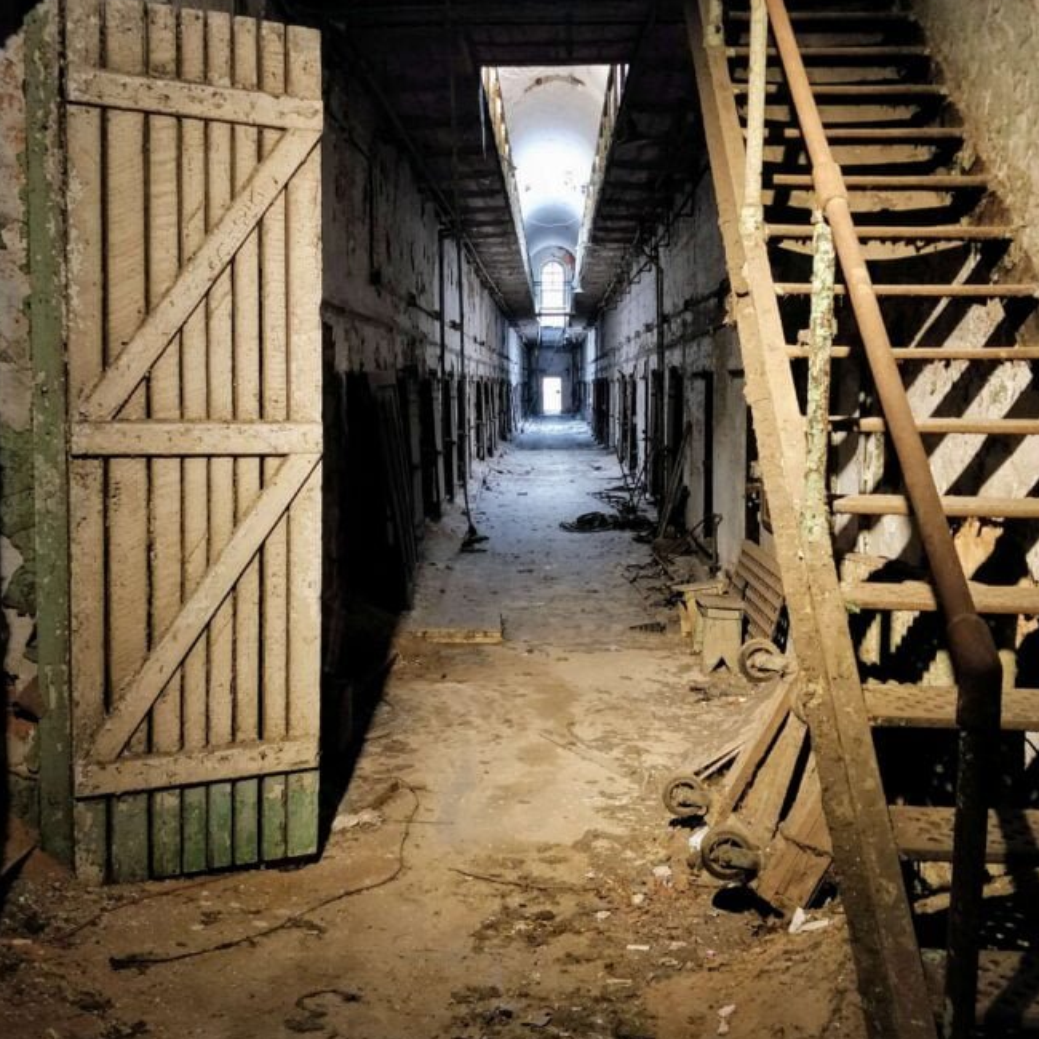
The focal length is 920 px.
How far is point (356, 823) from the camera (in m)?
4.887
